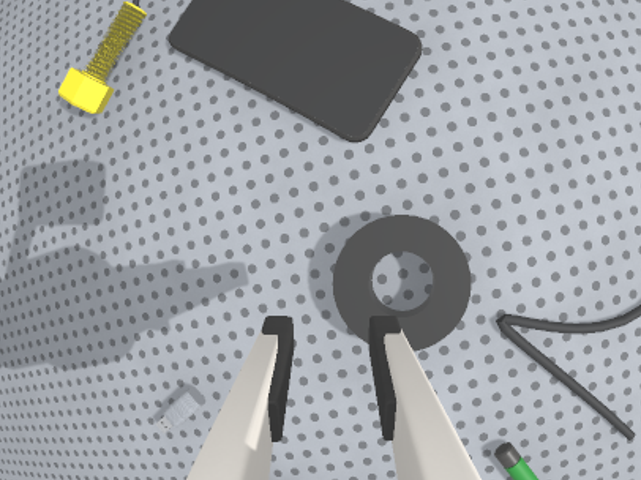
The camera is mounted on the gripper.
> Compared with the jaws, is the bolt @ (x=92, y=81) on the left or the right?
left
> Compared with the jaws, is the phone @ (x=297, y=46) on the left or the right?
left
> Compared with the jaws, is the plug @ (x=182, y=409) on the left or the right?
left
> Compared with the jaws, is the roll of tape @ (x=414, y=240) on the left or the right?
right
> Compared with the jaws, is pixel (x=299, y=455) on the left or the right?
left
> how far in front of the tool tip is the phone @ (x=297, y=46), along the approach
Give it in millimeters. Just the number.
126
